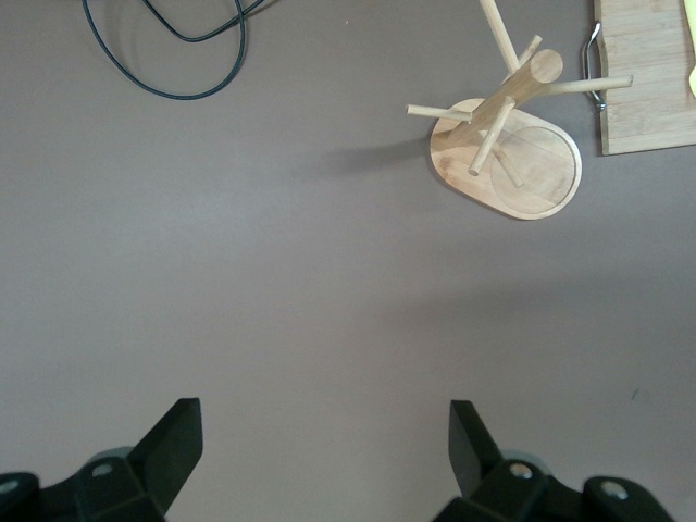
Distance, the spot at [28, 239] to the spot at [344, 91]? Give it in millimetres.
~512 mm
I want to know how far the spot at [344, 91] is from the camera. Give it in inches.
It's 23.3 in away.
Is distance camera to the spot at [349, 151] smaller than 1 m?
yes
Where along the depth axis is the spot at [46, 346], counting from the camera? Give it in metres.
The depth is 0.635 m.
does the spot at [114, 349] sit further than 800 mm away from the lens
no
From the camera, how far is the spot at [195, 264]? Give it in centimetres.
The spot at [195, 264] sits about 62.0 cm away.
